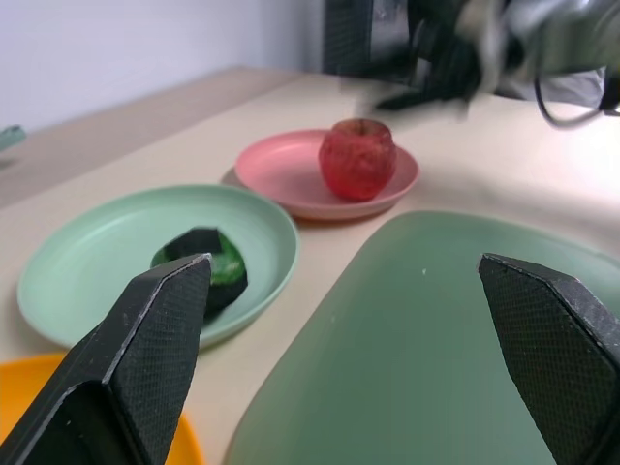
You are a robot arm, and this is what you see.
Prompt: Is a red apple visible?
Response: Yes

